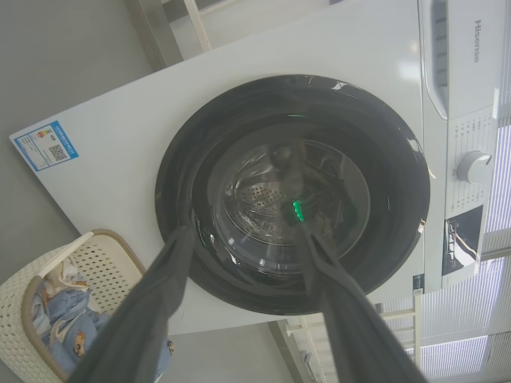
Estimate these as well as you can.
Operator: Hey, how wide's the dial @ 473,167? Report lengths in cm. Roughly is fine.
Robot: Somewhere near 6cm.
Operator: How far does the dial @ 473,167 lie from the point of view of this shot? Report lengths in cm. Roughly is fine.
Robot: About 43cm.
